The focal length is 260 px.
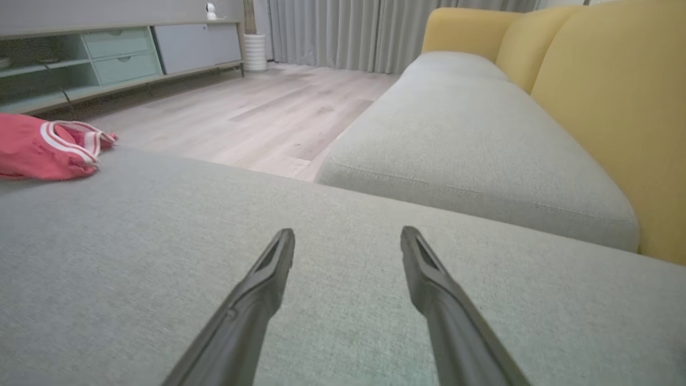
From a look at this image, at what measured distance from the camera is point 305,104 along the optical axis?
2004mm

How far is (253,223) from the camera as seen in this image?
25.6cm

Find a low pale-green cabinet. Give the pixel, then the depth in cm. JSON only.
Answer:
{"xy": [123, 53], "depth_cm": 165.8}

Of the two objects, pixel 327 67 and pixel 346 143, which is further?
pixel 327 67

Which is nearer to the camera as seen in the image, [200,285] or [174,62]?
[200,285]

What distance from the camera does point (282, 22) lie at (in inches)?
135.38

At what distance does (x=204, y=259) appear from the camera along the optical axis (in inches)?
8.42

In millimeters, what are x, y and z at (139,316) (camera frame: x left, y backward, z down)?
(136, -171, 68)

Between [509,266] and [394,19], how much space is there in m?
3.656

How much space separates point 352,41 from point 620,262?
377.0 cm

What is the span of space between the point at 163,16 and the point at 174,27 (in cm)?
42.1

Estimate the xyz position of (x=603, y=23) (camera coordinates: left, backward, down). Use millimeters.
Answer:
(-743, -697, -545)

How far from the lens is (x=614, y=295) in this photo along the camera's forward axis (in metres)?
0.209

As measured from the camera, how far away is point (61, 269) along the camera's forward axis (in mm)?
201

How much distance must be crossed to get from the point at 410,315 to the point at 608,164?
651 mm

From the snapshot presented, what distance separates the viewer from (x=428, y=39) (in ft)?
7.566

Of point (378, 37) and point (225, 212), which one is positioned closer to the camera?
point (225, 212)

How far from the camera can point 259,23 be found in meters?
3.361
